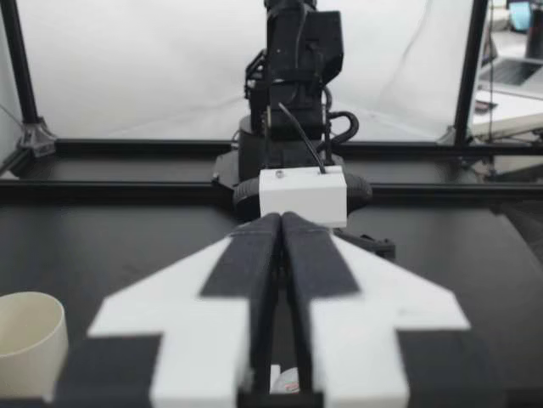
depth at the surface at (x=139, y=339) = 60 mm.
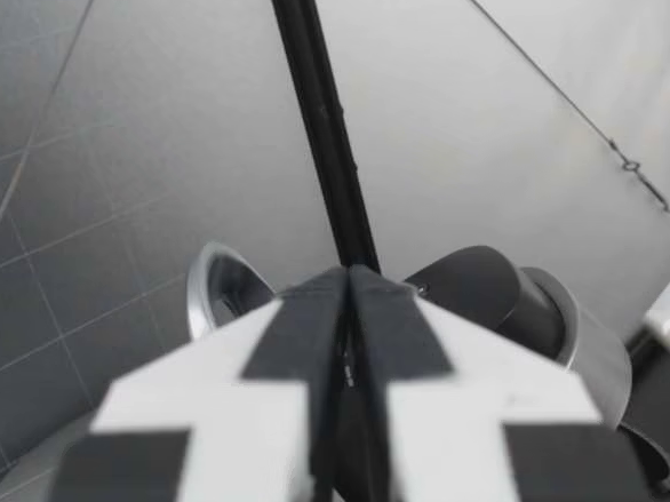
depth at the surface at (x=298, y=41) = 451 mm.
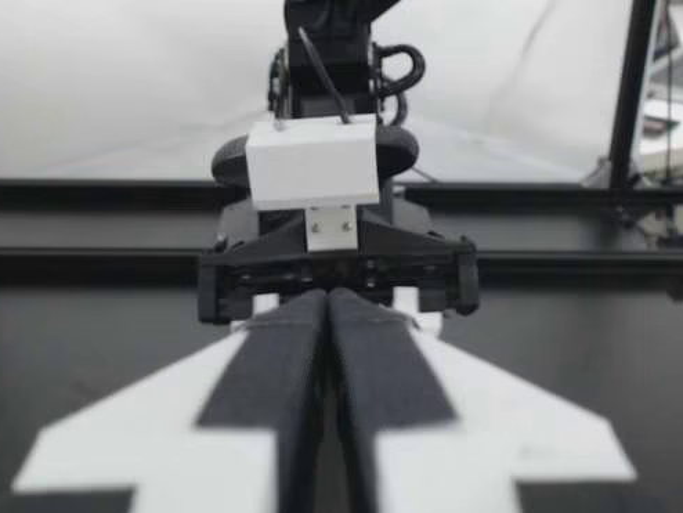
depth at the surface at (x=573, y=213) = 853 mm.
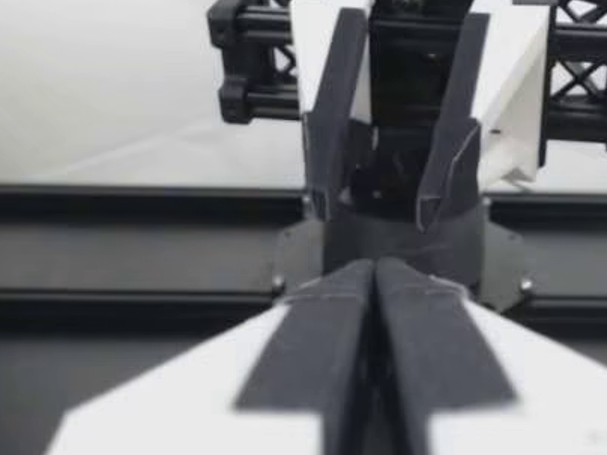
depth at the surface at (x=266, y=174) = 878 mm.
